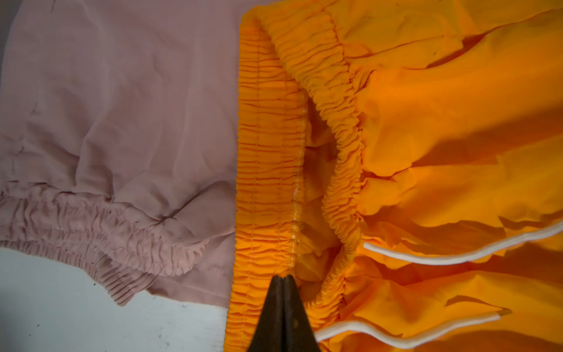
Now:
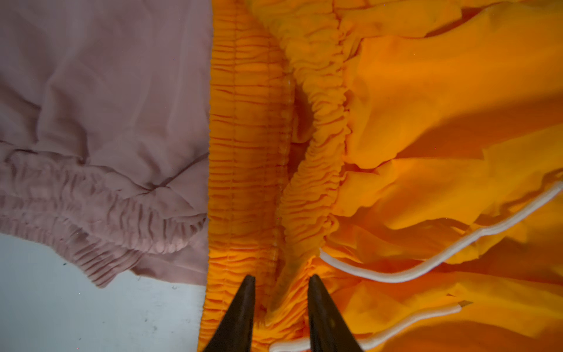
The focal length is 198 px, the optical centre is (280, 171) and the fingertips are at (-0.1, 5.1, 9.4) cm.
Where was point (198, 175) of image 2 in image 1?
[199, 207]
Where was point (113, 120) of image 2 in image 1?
[132, 164]
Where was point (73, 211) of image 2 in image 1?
[101, 239]
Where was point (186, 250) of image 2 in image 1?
[193, 272]
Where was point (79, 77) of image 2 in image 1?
[108, 132]
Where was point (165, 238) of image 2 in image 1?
[173, 263]
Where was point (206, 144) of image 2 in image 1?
[205, 181]
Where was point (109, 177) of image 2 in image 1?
[129, 211]
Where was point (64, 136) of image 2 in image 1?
[95, 179]
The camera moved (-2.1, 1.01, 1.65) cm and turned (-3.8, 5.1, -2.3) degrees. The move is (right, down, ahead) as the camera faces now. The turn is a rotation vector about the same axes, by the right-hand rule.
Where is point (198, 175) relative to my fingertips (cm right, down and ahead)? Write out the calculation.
Same point in image 1: (199, 207)
Lens distortion: small
With the camera's turn undone = (199, 207) rotated by (3.8, -5.1, 2.3) degrees = (177, 191)
Parallax in x = 177 - 198 = -21 px
Pixels from centre = 177 - 280 = -103 px
Depth = (focal length · move right - pixels from centre · move ahead) / parallax = (198 · (-2.1) - (-103) · 1.65) / (-21) = (-415.8 - (-169.95)) / (-21) = -245.85 / (-21) = 11.7 cm
Right of the camera = (x - centre x) · depth / focal length = (198 - 280) · 11.7 / 198 = -4.8 cm
Down from the camera = (y - centre y) · depth / focal length = (175 - 171) · 11.7 / 198 = 0.2 cm
From the fingertips = (right, down, depth) - fingertips = (-4.8, 0.2, 11.7) - (-0.1, 5.1, 9.4) = (-4.7, -4.9, 2.3) cm
If I closed now, would that point be between the fingertips? no
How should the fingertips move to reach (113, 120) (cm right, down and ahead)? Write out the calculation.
Same point in image 1: (132, 164)
Lens distortion: small, but non-square pixels can throw off triangulation
Depth ≈ 11.8 cm
Right of the camera = (x - centre x) · depth / focal length = (113 - 280) · 11.8 / 198 = -10.0 cm
Down from the camera = (y - centre y) · depth / focal length = (120 - 171) · 11.8 / 198 = -3.0 cm
From the fingertips = (right, down, depth) - fingertips = (-10.0, -3.0, 11.8) - (-0.1, 5.1, 9.4) = (-9.9, -8.1, 2.4) cm
If I closed now, would that point be between the fingertips? no
